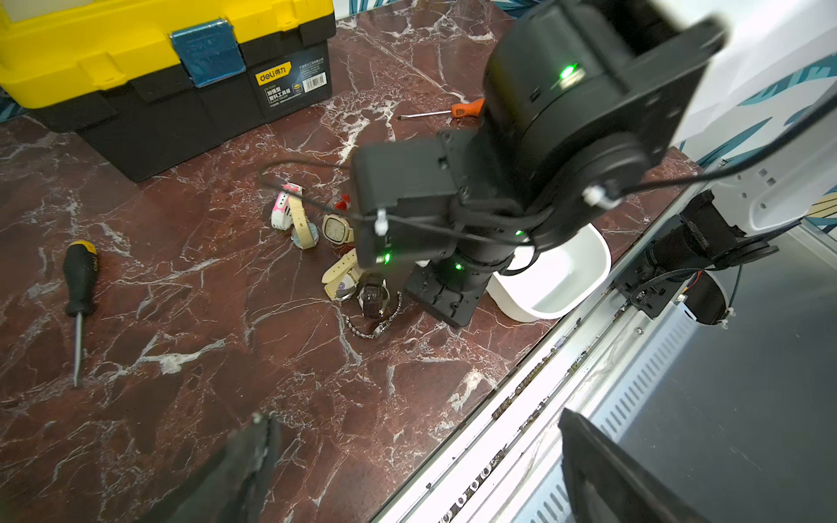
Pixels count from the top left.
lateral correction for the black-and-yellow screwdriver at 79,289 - left
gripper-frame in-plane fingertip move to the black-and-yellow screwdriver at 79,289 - 38.3 cm to the left and 8.8 cm down
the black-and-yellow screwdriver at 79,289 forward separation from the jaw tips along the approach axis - 21.9 cm
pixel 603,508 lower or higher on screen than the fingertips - lower
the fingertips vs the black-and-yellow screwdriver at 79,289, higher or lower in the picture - lower
